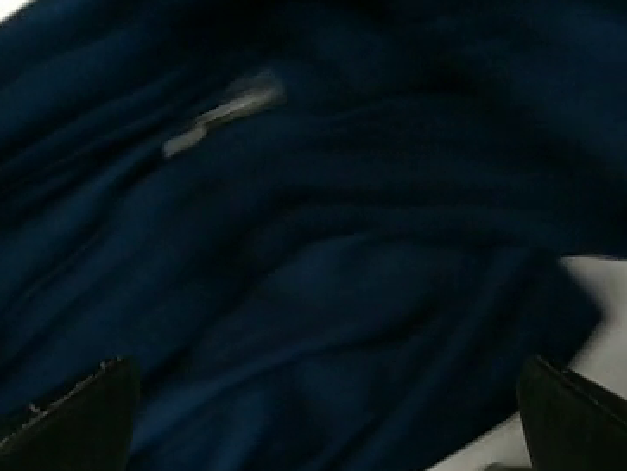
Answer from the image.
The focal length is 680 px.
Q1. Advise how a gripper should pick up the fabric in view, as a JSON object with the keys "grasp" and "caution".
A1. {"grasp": "pinch a raised fold or a loose edge between the fingertips", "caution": "lift slowly, as the soft cloth may slip or drag"}

Q2. What's the distance from my viewpoint to the spot located at (294, 173)?
A2. About 9 in.

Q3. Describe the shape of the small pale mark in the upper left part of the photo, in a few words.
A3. thin, elongated strip

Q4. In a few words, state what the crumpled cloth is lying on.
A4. a pale, whitish surface

